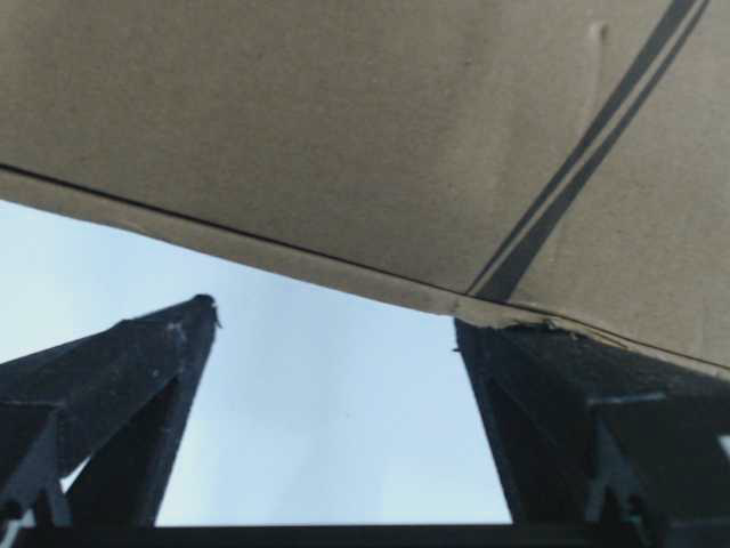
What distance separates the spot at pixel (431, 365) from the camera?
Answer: roughly 9.8 in
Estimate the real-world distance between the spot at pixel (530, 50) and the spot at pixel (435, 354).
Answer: roughly 5.0 in
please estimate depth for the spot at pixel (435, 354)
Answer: roughly 9.8 in
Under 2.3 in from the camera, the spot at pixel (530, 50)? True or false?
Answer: false
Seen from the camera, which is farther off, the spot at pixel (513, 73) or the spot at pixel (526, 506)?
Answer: the spot at pixel (513, 73)
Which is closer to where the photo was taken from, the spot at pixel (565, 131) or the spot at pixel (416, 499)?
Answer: the spot at pixel (565, 131)
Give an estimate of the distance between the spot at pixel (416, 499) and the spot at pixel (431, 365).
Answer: roughly 1.9 in
